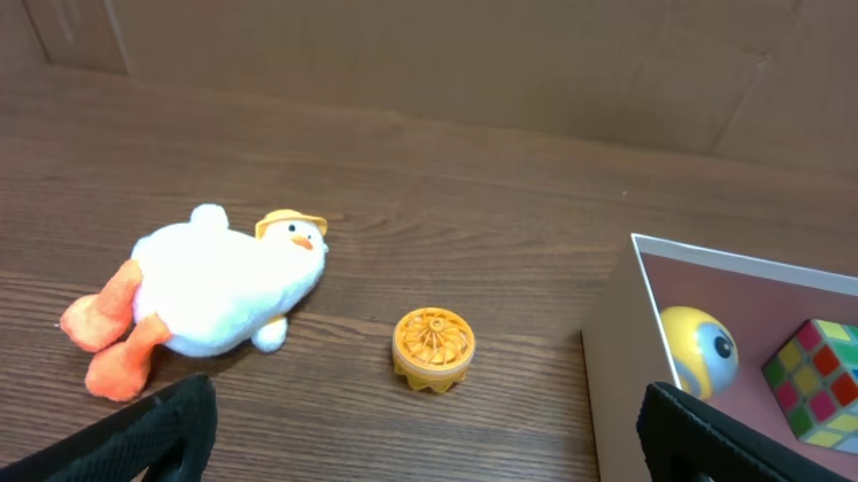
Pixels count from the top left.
If the photo were cut vertically halfway between the yellow disc and the duck, would the duck be on the left or right piece?
Left
If this photo were mirrored horizontally, on which side of the gripper would the duck appear, left or right?
Right
With zero at the image's left edge, would a horizontal ruler reading at the coloured puzzle cube seen at (811, 370) exceed one at the yellow disc?
Yes
If a vertical line through the gripper splits the frame and I delete the piece lacking the coloured puzzle cube seen at (811, 370), is it the left or right piece that gets deleted?
Left
Using screen coordinates where y increases downward, is the dy needed to move a cursor from the coloured puzzle cube seen at (811, 370) to the duck positive or negative?
Negative
